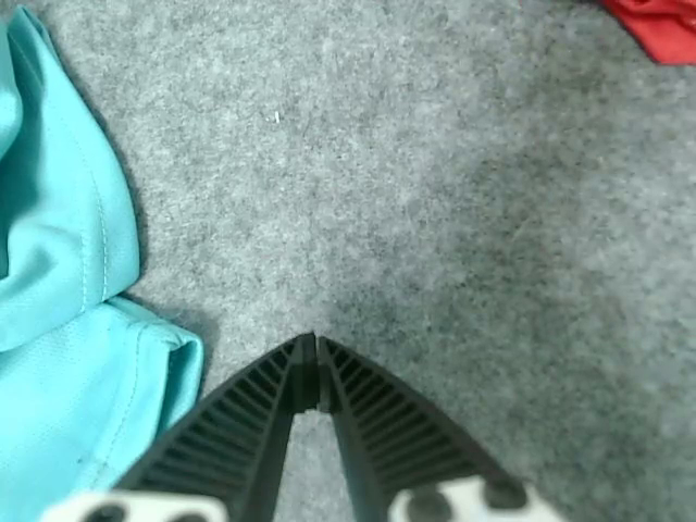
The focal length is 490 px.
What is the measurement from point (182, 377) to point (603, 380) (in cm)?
11.9

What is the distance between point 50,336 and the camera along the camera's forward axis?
14.9 cm

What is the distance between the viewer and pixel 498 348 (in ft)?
0.456

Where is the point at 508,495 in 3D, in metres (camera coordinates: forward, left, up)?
(0.071, -0.023, -0.034)

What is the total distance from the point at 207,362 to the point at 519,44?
137 millimetres

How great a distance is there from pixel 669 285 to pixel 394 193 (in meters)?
0.080

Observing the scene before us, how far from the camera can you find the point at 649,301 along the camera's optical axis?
0.135 meters

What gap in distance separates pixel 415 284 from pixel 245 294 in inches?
2.07

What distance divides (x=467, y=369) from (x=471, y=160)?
0.203 ft

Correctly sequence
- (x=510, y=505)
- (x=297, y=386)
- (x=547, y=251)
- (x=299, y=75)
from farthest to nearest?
(x=299, y=75), (x=547, y=251), (x=297, y=386), (x=510, y=505)

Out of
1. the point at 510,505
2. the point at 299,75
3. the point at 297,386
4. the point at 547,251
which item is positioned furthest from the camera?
the point at 299,75

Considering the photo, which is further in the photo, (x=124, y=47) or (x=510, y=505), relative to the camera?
(x=124, y=47)

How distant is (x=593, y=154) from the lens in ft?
0.470

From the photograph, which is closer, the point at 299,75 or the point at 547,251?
the point at 547,251

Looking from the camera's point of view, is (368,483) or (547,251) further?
(547,251)

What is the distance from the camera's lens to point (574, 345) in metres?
0.136

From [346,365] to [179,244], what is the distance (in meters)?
0.078

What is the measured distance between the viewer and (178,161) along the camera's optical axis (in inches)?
6.42

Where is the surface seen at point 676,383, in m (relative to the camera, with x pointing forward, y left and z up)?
(0.131, -0.088, -0.032)

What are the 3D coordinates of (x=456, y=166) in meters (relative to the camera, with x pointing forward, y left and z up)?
(0.149, -0.033, 0.029)

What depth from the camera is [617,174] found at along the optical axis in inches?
5.57

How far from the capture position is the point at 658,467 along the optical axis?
0.421 ft

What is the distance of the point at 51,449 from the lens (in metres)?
0.144
